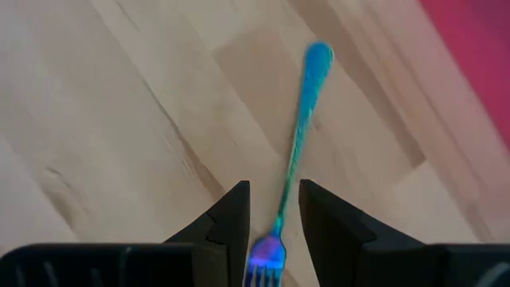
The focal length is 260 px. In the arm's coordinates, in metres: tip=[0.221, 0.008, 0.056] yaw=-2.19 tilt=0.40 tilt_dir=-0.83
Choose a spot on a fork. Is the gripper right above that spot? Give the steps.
Fork: pixel (268, 253)
Going straight down, the gripper lands at: (260, 176)
Gap right in the image ≈ 0.005 m
Gap up in the image ≈ -0.052 m
Image right, in the arm's axes = (cos(yaw), sin(yaw)) = (cos(-2.19), sin(-2.19)) = (-0.580, -0.814)
Image up, in the arm's axes = (-sin(yaw), cos(yaw)) = (0.814, -0.580)
Move = gap right × image right + gap up × image up = 0.005 × (-0.580, -0.814) + (-0.052) × (0.814, -0.580) = (-0.045, 0.026) m
Target = tip + move = (0.221, 0.008) + (-0.045, 0.026) = (0.176, 0.034) m
Length of the move = √((-0.045)² + 0.026²) = 0.052 m
Lined up (within 0.02 m)? 0.052 ≥ 0.02, so no
